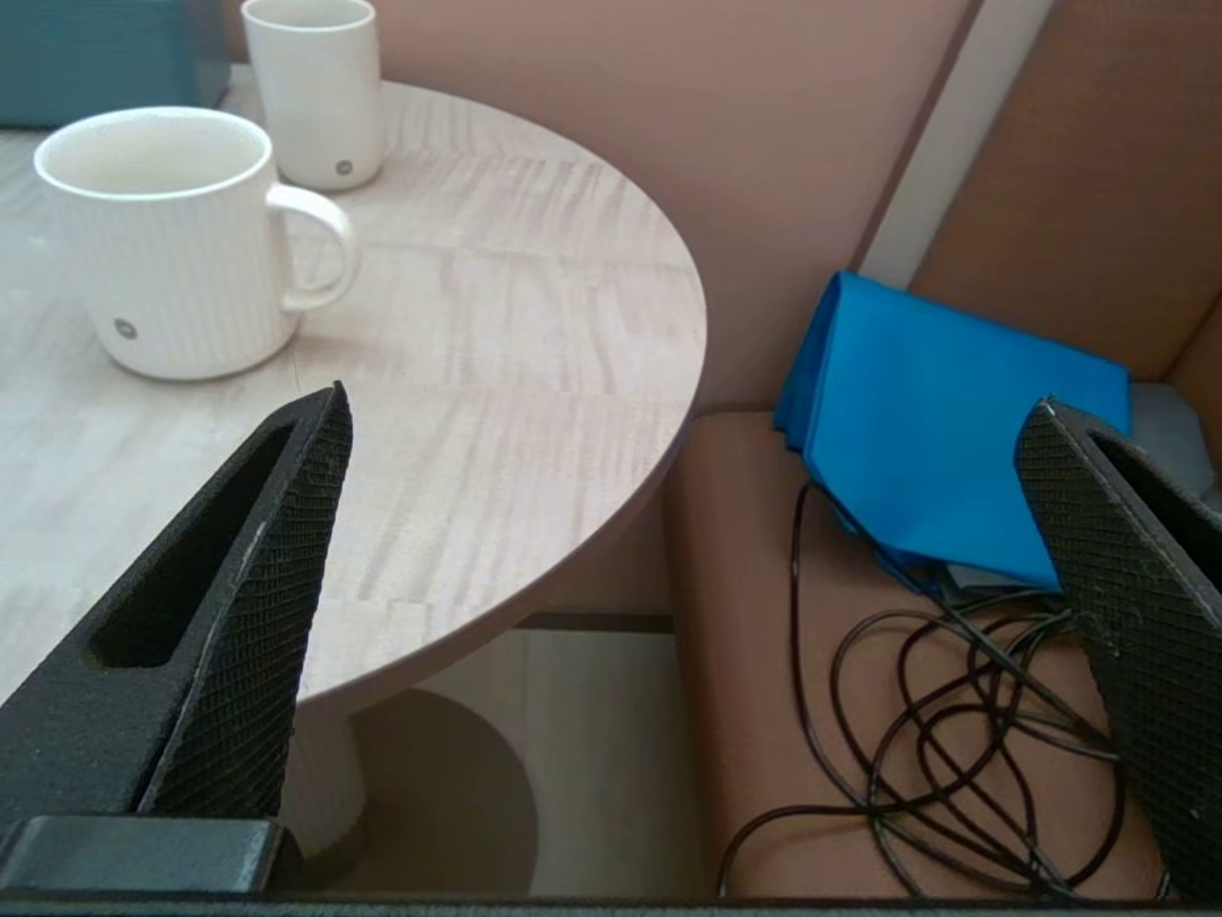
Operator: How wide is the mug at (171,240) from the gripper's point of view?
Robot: 10.9 centimetres
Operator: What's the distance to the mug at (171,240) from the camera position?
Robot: 33.2 centimetres
